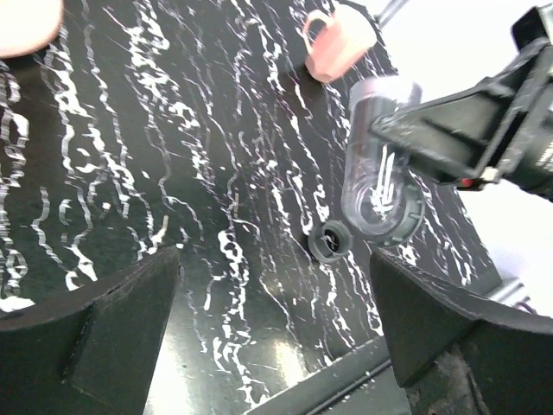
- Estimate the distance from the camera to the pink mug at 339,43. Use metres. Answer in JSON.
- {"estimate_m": 0.546}
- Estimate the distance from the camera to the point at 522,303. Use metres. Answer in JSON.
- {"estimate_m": 0.708}
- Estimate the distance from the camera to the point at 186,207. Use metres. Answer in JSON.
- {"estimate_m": 0.410}
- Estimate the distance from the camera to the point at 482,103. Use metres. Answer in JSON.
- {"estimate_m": 0.236}
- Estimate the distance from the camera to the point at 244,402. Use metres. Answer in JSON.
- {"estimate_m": 0.363}
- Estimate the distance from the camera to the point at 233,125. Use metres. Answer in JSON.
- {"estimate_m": 0.494}
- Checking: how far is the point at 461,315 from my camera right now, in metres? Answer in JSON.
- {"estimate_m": 0.077}
